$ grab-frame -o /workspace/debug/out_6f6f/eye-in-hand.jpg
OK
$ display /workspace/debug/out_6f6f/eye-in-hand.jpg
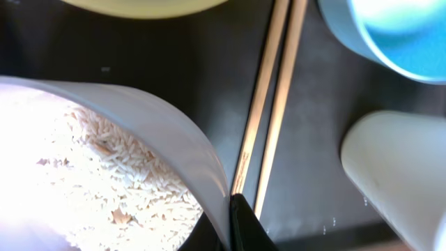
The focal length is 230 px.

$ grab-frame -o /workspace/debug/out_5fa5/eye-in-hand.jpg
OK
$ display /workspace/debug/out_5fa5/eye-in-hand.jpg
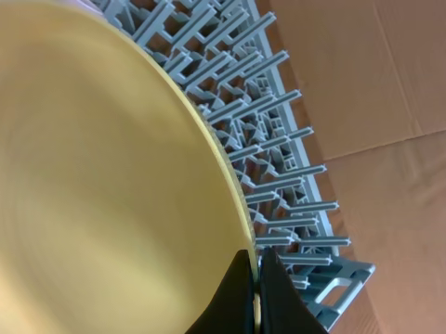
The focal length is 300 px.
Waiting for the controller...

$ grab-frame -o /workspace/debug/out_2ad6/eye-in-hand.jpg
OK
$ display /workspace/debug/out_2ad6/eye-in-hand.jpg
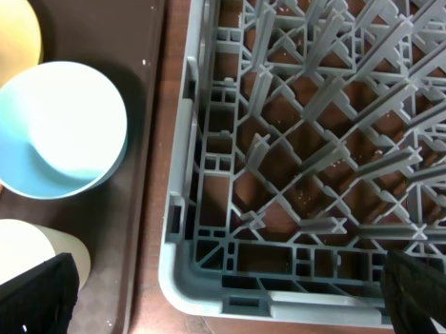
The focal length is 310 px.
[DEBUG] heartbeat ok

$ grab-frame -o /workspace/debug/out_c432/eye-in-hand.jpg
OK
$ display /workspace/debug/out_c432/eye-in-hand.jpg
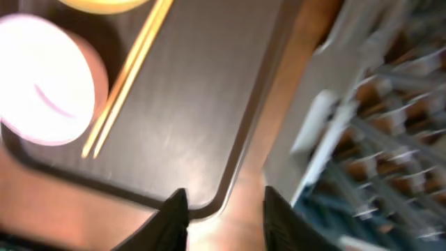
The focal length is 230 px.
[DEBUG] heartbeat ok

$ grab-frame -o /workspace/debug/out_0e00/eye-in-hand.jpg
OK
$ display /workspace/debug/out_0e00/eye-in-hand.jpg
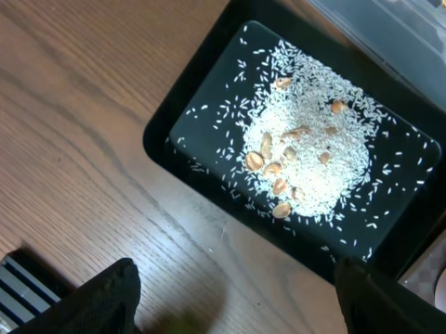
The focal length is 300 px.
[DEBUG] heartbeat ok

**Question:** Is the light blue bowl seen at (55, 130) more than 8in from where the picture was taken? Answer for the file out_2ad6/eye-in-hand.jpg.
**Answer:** yes

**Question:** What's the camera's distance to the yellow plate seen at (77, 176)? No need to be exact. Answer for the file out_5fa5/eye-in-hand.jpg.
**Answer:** It's roughly 6in from the lens.

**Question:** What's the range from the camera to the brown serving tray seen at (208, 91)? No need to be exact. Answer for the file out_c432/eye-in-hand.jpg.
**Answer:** 10in.

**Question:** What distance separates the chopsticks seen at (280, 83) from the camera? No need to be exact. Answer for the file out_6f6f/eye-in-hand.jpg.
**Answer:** 6in.

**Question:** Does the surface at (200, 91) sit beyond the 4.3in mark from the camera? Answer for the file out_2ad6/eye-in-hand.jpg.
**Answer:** yes

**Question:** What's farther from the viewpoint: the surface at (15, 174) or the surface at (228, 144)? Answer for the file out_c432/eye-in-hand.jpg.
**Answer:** The surface at (15, 174) sits farther back.

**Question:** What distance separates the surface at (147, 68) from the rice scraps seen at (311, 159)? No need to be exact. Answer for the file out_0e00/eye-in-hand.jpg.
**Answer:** They're about 8in apart.

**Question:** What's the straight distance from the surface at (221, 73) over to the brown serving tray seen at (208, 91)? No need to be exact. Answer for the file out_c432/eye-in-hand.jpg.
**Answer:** roughly 1in

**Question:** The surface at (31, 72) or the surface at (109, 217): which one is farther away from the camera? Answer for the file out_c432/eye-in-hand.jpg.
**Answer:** That would be the surface at (109, 217).

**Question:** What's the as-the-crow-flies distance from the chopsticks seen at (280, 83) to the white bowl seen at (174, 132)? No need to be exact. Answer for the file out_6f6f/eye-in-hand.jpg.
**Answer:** Around 3in, point to point.

